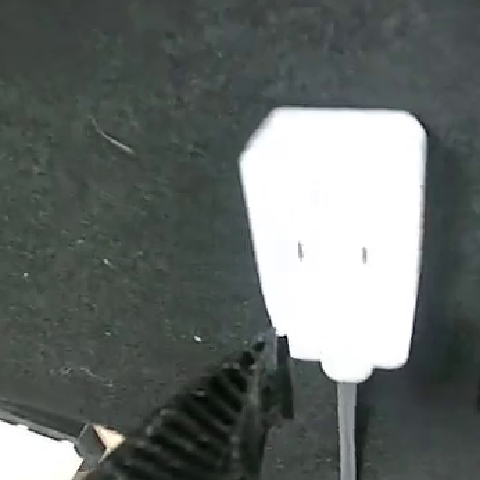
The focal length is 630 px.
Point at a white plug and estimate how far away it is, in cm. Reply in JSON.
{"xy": [332, 176], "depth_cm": 11.2}
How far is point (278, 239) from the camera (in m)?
0.123
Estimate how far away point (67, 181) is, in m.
0.144
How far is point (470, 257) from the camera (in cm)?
13.4
